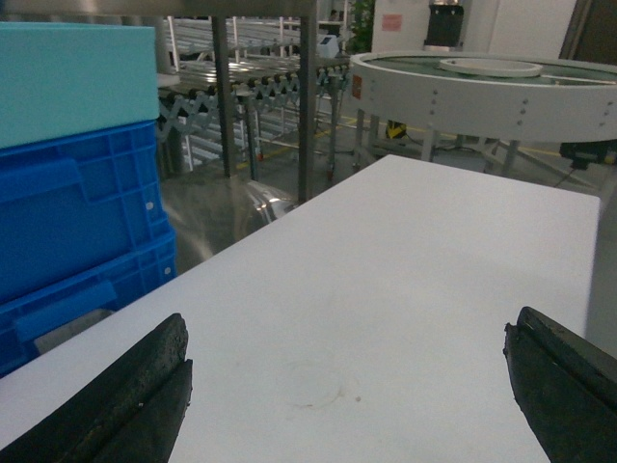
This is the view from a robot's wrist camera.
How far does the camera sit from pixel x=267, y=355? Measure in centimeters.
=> Roughly 43.0 centimeters.
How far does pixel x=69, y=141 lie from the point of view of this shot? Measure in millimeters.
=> Somewhere near 409 millimeters.
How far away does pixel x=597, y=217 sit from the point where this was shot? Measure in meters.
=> About 0.748 meters.
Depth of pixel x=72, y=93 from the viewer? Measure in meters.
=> The camera is 0.399 meters from pixel x=72, y=93.
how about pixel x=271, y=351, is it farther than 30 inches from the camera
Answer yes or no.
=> no
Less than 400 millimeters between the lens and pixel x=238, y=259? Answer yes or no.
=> no
